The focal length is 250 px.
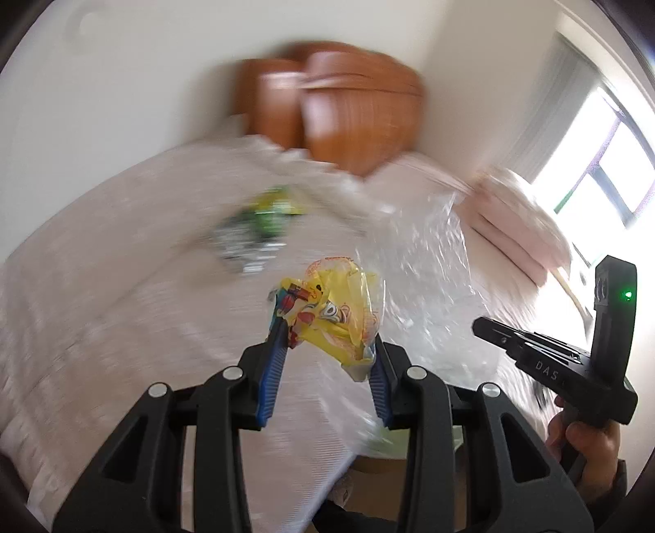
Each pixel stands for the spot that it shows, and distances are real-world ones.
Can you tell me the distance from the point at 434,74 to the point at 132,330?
199.0cm

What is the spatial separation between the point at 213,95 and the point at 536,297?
1.646m

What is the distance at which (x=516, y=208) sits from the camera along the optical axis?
967mm

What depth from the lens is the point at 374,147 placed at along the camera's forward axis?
3.311ft

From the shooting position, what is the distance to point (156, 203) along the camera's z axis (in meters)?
0.331

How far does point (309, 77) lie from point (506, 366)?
3.628 feet

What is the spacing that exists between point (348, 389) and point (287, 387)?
0.065 m

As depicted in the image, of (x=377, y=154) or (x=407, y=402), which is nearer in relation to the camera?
(x=407, y=402)

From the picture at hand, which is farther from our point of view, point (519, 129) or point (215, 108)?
point (519, 129)

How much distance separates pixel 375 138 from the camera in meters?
0.969

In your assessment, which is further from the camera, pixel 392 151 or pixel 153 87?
pixel 392 151

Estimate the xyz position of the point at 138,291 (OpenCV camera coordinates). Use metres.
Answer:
(-0.220, 0.029, 0.241)

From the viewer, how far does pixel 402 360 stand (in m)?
0.087

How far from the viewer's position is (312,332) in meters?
0.108

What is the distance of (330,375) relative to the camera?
0.250 m

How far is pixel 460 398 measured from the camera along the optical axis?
68 mm

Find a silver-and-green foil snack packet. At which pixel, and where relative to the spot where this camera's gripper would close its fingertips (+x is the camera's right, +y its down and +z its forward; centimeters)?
(254, 230), offset (-9.2, -8.4, 19.6)

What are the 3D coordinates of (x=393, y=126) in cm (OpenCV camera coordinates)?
(34.7, -69.3, 107.8)
